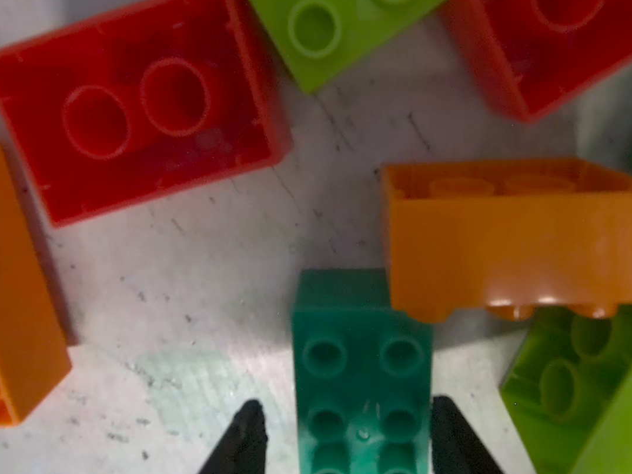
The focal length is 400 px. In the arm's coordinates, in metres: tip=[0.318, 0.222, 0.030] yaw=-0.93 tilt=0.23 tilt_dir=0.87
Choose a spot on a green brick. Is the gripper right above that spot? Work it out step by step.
Green brick: at (360, 361)
Where the gripper would land: (340, 414)
Error right in the picture ≈ 0.004 m
Error up in the picture ≈ 0.014 m
Picture right, in the arm's axes = (cos(yaw), sin(yaw)) = (cos(-0.93), sin(-0.93)) = (0.598, -0.802)
Picture up, in the arm's axes = (-sin(yaw), cos(yaw)) = (0.802, 0.598)
Move = error right × picture right + error up × picture up = 0.004 × (0.598, -0.802) + 0.014 × (0.802, 0.598) = (0.014, 0.005) m
Goal = tip + move = (0.318, 0.222) + (0.014, 0.005) = (0.332, 0.227) m
Distance to move = √(0.014² + 0.005²) = 0.015 m
Lined up (within 0.02 m)? 0.015 < 0.02, so yes
